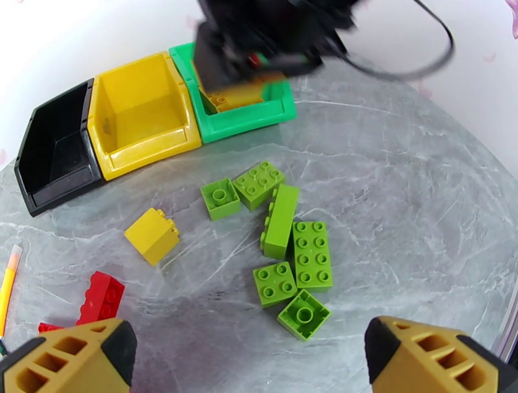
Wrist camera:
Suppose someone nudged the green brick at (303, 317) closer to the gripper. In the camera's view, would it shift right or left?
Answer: left
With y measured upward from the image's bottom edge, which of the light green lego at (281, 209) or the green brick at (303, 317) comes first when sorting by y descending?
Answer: the light green lego
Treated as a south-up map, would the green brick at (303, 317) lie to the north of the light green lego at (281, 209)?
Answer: yes
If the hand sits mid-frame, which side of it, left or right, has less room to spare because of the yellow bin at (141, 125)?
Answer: left
